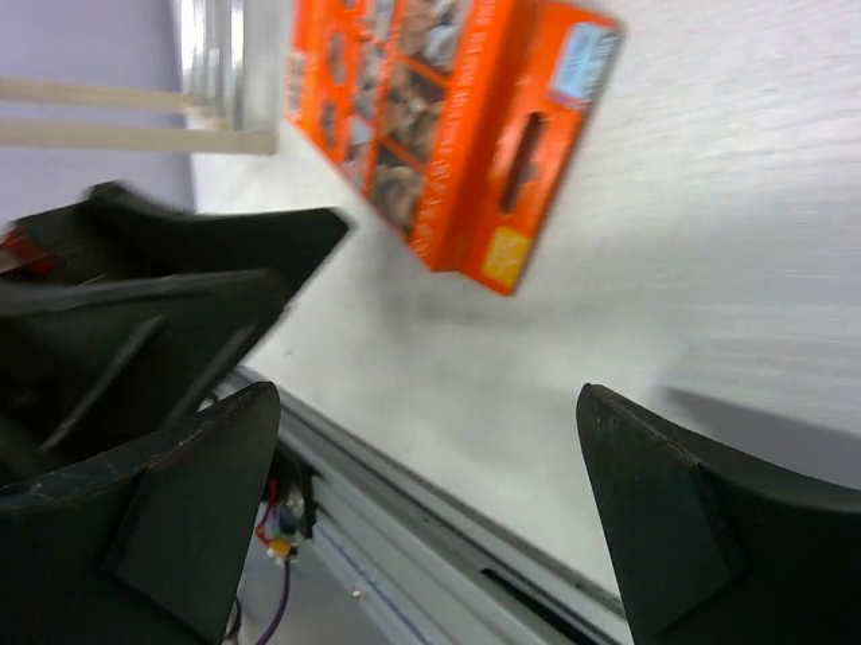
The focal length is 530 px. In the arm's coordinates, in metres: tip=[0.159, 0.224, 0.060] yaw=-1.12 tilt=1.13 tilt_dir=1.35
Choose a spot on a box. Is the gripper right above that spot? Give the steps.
Box: pixel (413, 93)
Where the gripper would land: (571, 351)
Gap right in the image ≈ -0.062 m
Gap up in the image ≈ 0.087 m
Image right, in the arm's axes = (cos(yaw), sin(yaw)) = (cos(-1.12), sin(-1.12)) = (0.436, -0.900)
Image up, in the arm's axes = (-sin(yaw), cos(yaw)) = (0.900, 0.436)
Move = gap right · image right + gap up · image up = -0.062 · (0.436, -0.900) + 0.087 · (0.900, 0.436) = (0.051, 0.094) m
New position = tip + move = (0.159, 0.224) + (0.051, 0.094) = (0.210, 0.318) m
Distance to move = √(0.051² + 0.094²) = 0.107 m
Lined up (within 0.02 m)? 0.107 ≥ 0.02, so no
